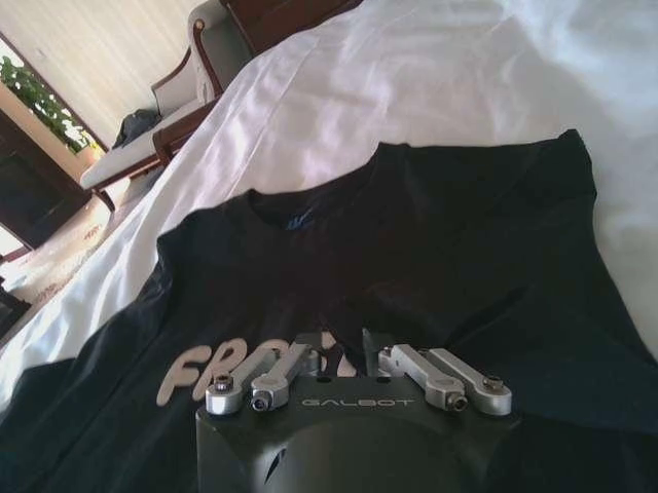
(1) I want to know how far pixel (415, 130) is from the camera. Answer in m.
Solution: Somewhere near 0.406 m.
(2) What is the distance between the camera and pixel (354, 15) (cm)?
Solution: Looks like 104.5 cm.
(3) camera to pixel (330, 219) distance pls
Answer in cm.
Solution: That's 36.7 cm.
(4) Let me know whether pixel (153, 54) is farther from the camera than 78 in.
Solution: Yes.
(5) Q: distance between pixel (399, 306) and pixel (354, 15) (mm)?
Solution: Approximately 1031 mm.
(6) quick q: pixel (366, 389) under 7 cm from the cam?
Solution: No.
